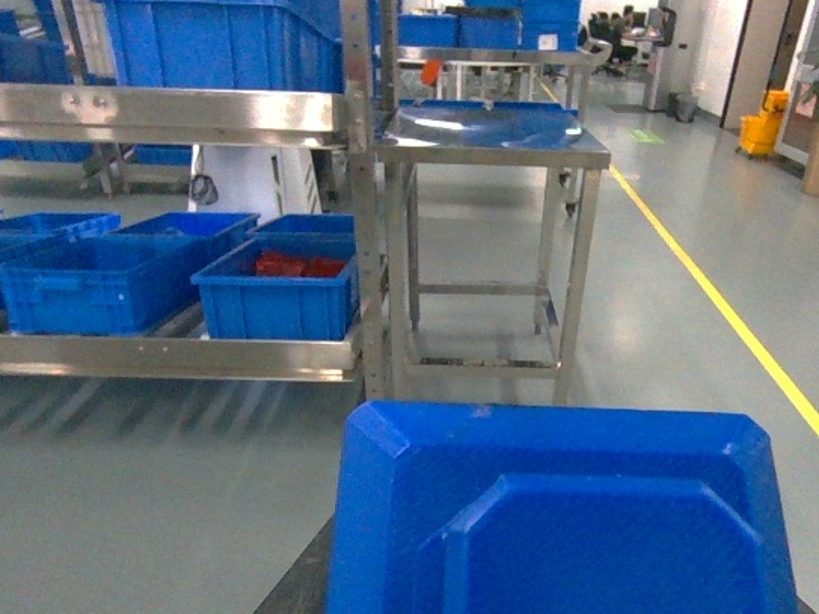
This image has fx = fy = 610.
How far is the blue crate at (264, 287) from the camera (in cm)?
143.5
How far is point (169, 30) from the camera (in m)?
1.13
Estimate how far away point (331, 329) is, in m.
1.48
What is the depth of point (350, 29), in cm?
121.1
